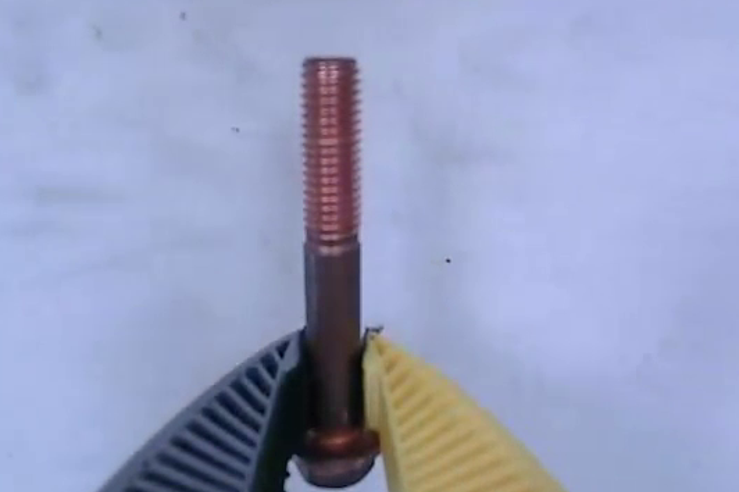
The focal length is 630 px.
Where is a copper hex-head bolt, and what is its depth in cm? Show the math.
Position in the image: (336, 456)
Edges: (337, 487), (343, 59)
Apparent span = sqrt((343 - 337)^2 + (487 - 59)^2) = 428 px
Physical span: about 8.2 cm
Distance from the camera = focal length * physical span / apparent span = 630 * 8.2 / 428 = 12.1 cm
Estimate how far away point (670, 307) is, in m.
0.166
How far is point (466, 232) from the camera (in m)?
0.161
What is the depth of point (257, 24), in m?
0.144
